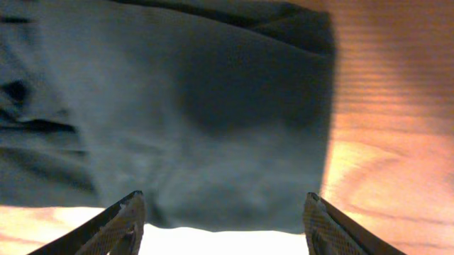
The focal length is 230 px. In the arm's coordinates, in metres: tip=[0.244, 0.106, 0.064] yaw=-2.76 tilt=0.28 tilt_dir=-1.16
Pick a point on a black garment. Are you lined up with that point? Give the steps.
Black garment: pixel (166, 93)
Where the gripper would land: (226, 162)
Offset right in the picture ~ -0.040 m
Offset up in the picture ~ 0.047 m
Picture right, in the arm's axes = (cos(yaw), sin(yaw)) = (cos(-2.76), sin(-2.76)) = (-0.928, -0.372)
Picture up, in the arm's axes = (-sin(yaw), cos(yaw)) = (0.372, -0.928)
Move = offset right * picture right + offset up * picture up = -0.040 * (-0.928, -0.372) + 0.047 * (0.372, -0.928) = (0.055, -0.029) m
Target = tip + move = (0.244, 0.106) + (0.055, -0.029) = (0.299, 0.077) m
Distance to move = sqrt(0.055**2 + (-0.029)**2) = 0.062 m
Lined up (within 0.02 m)? 0.062 >= 0.02, so no
